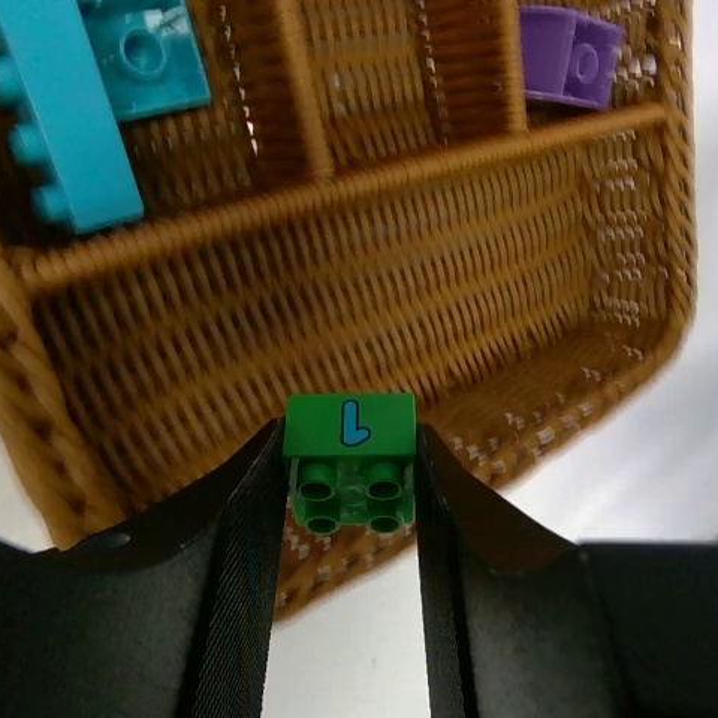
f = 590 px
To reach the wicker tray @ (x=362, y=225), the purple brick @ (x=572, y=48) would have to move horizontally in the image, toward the left.
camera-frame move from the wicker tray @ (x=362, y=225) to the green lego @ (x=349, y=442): 0.1 centimeters left, 7.4 centimeters down and 10.7 centimeters back
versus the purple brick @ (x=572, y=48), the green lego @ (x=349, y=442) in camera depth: closer
